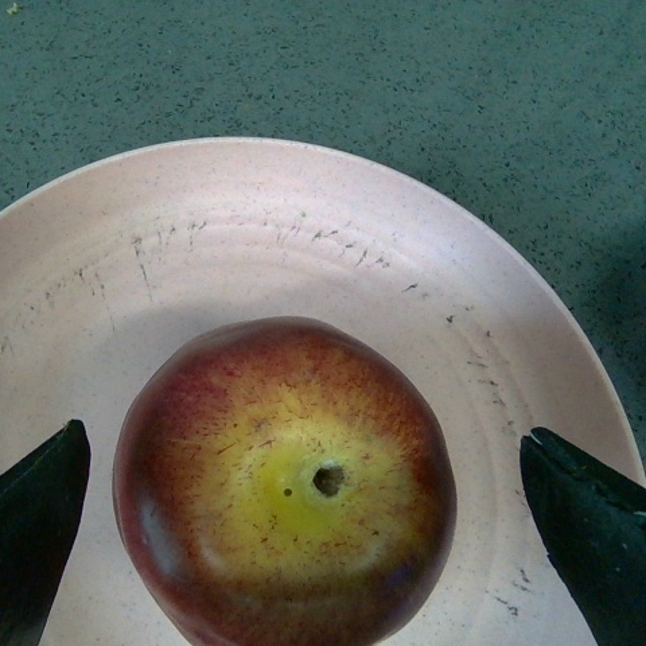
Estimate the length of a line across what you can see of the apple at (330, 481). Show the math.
True size ≈ 6.8 cm
Edge pixels: (113, 481), (452, 481)
Apparent size = 452 - 113 = 339 px
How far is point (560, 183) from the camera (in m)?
0.240
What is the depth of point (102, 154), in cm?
22.5
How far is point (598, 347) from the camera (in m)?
0.202
